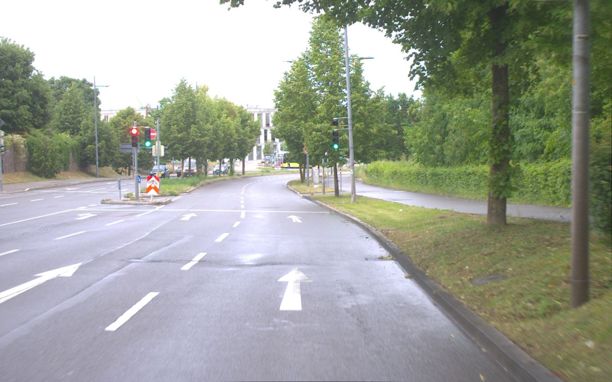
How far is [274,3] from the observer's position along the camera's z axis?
17437 mm

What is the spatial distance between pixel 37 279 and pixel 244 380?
714cm

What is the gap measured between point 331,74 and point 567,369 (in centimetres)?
4581

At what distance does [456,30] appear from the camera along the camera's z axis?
15.8m

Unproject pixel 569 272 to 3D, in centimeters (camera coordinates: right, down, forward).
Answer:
(282, 91, 1160)

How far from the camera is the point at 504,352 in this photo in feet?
28.9

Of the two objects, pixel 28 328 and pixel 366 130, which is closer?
pixel 28 328

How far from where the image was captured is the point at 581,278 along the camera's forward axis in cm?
1121

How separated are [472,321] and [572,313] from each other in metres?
0.94

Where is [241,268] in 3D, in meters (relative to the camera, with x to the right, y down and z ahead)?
(-0.95, 1.25, 16.78)

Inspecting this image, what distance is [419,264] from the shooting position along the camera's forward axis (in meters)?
16.4

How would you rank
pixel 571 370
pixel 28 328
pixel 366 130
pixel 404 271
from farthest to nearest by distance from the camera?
pixel 366 130, pixel 404 271, pixel 28 328, pixel 571 370

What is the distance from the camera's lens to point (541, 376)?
25.4 feet

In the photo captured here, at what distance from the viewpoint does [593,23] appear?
13162 millimetres

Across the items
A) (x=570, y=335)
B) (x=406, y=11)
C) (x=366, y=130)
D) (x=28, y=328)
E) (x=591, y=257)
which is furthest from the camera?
(x=366, y=130)

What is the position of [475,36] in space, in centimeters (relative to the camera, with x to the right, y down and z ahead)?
(293, -256, 1871)

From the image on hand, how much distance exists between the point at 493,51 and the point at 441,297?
464 centimetres

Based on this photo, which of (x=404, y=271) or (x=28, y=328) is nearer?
(x=28, y=328)

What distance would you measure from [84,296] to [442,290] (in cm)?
427

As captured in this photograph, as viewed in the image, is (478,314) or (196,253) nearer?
(478,314)

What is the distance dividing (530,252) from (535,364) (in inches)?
225

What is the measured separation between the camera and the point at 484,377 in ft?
27.3

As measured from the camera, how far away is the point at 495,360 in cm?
888
